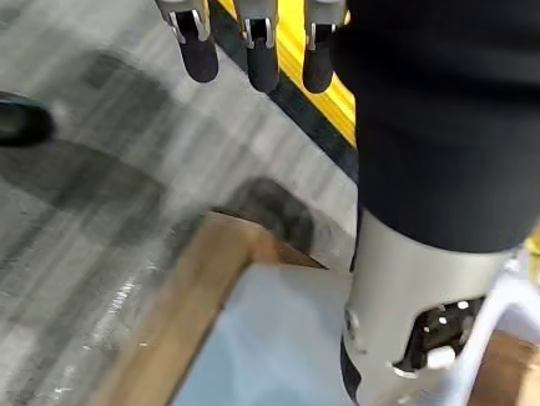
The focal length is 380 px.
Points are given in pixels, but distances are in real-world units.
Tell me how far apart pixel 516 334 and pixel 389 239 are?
25.9 cm

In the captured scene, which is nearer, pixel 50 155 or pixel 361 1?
pixel 361 1

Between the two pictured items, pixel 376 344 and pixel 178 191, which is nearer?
pixel 376 344

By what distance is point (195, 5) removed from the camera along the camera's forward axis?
0.121 m

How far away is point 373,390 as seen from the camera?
19.1 centimetres

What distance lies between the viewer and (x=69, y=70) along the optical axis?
0.599 m

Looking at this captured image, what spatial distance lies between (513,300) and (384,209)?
225 mm

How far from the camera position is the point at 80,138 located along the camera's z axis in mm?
600

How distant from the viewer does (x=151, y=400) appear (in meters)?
0.541

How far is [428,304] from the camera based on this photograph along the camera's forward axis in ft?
0.387

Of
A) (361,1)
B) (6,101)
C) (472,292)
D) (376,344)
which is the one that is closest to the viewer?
(361,1)

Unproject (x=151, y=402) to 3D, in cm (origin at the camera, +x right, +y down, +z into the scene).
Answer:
(-15.5, 26.4, 53.9)

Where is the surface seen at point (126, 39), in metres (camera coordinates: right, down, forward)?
(-0.233, -0.269, 0.632)

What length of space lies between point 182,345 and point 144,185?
0.254 m

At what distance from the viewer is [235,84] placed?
2.326ft

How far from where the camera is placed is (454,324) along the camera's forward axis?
131 millimetres

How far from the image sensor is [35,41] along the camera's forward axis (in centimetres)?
58.6

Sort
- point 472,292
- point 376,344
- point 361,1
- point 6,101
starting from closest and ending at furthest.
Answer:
point 361,1 < point 472,292 < point 376,344 < point 6,101

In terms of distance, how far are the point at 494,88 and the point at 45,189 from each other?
63.3cm

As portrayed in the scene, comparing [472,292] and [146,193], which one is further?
[146,193]

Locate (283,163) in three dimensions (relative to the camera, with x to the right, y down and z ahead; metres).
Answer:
(0.029, -0.081, 0.752)

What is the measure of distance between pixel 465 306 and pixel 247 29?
12.8 cm

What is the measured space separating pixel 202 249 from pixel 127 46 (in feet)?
1.158
